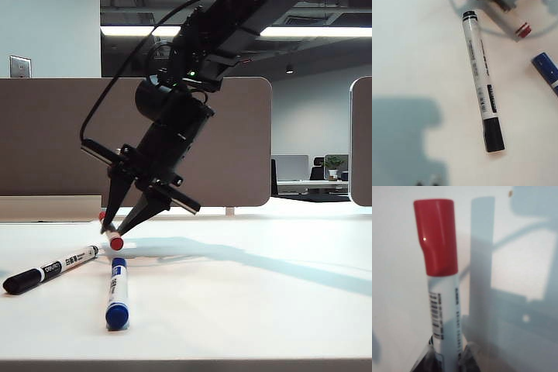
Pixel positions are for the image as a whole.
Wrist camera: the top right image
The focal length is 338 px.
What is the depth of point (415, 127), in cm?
33.4
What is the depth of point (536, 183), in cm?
32.4
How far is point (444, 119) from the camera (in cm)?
33.7
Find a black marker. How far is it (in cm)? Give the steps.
Location: (480, 79)
Edges: (468, 11), (495, 152)
Size in the image = sqrt((495 - 468)^2 + (152 - 11)^2) = 144 px
True size: about 14.4 cm
Distance = focal length * true size / size in the image = 338 * 14.4 / 144 = 33.8 cm
